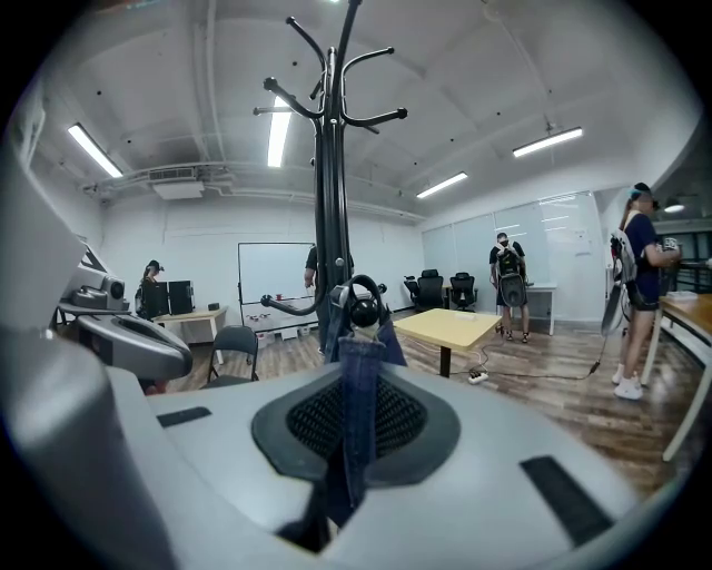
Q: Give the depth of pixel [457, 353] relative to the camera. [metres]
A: ~1.910 m.
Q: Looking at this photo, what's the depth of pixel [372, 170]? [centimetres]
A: ~360.7 cm.
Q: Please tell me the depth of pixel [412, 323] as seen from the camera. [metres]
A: ~1.140 m.
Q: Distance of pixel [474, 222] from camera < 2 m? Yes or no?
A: No.
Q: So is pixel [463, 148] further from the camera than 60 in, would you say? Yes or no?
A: Yes.
